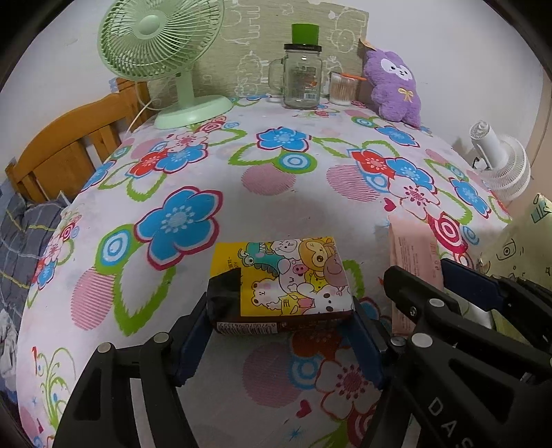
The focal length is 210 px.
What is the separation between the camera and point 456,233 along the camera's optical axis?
0.163m

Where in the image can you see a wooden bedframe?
[66,152]

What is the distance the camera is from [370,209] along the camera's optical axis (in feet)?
0.586

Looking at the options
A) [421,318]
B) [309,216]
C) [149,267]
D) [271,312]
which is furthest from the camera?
[309,216]

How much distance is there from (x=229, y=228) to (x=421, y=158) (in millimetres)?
302

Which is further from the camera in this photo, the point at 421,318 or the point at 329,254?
the point at 329,254

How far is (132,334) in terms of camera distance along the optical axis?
10.7 cm

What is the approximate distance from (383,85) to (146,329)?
0.558 metres

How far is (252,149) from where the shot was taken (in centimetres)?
24.5

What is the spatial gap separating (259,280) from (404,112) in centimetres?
47.9

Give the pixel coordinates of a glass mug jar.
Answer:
(299, 78)

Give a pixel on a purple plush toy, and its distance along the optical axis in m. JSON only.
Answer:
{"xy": [394, 88], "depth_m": 0.321}

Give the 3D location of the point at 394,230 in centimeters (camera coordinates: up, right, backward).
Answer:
(0.7, 8.0, -13.0)

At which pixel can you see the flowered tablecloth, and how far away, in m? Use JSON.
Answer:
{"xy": [276, 185], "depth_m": 0.197}

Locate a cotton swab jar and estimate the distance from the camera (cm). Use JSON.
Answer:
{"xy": [342, 88], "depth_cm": 37.3}

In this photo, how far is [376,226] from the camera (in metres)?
0.165

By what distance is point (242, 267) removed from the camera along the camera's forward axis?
0.109 m

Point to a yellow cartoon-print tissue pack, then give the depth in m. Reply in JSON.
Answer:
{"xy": [281, 280], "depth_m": 0.107}

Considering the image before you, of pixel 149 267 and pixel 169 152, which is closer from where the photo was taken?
pixel 149 267

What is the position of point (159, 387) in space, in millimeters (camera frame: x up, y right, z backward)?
(-45, -37, -46)

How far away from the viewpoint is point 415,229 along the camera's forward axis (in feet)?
0.423

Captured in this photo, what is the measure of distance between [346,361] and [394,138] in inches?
13.79

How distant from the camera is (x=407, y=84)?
0.313 m
